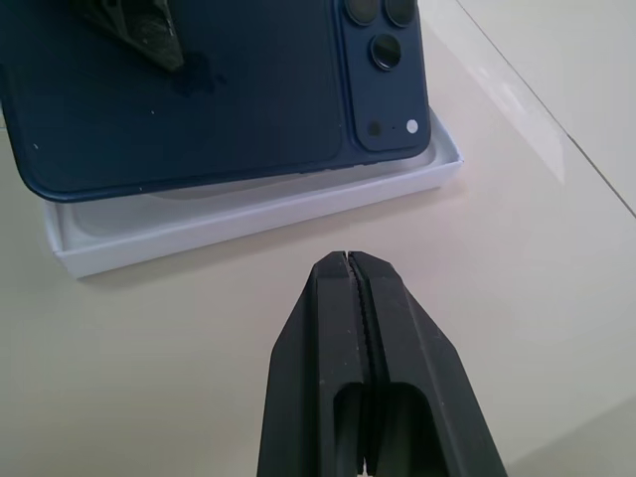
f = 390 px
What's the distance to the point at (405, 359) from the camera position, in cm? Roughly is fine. 6 cm
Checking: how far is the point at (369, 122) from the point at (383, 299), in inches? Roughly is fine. 5 in
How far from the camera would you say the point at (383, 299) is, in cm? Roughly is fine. 7 cm
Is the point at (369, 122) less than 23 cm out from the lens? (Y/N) Y
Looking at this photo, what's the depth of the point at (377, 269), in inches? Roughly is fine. 3 in
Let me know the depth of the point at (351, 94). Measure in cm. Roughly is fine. 17 cm
